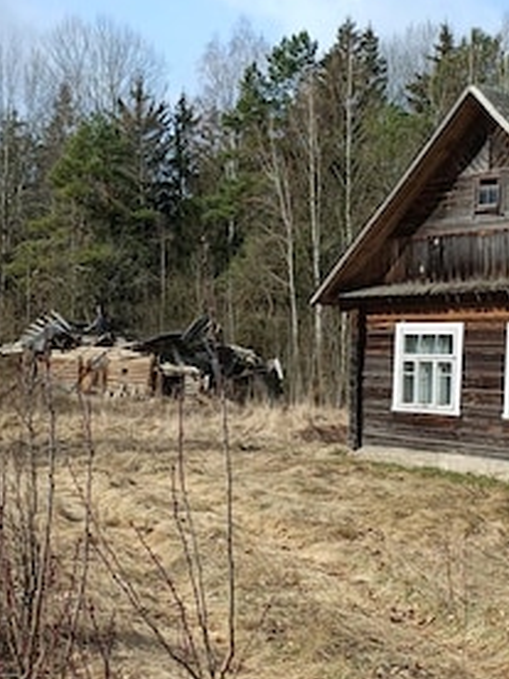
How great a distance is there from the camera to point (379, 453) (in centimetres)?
1726

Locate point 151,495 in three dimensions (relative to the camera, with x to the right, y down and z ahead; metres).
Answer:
(-1.26, 1.94, 12.82)

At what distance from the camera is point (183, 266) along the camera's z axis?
1577 inches

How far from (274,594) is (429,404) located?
8562 mm

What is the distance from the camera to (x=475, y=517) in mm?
11588

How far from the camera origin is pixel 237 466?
52.5 ft

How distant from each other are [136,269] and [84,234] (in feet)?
7.27

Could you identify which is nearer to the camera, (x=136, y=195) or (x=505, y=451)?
(x=505, y=451)

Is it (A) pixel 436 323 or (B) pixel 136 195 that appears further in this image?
(B) pixel 136 195

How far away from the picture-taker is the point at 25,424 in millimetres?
4005

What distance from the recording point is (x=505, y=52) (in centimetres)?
3668

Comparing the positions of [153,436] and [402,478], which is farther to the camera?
[153,436]

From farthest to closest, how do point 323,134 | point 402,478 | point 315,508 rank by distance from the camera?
point 323,134 → point 402,478 → point 315,508

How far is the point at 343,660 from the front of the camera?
22.6ft

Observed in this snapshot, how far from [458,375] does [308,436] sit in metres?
5.27

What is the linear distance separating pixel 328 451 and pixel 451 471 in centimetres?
280

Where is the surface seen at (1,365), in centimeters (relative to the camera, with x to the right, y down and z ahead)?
(-719, 76, 3042)

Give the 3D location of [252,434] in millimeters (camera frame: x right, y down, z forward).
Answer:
(-31, 1995, 21594)

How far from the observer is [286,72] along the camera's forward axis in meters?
39.7

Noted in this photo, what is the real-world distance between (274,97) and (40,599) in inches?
1528

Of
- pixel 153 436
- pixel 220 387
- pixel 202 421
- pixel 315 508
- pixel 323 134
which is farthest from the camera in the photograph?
pixel 323 134

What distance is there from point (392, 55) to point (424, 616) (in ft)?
125

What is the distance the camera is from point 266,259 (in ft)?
113
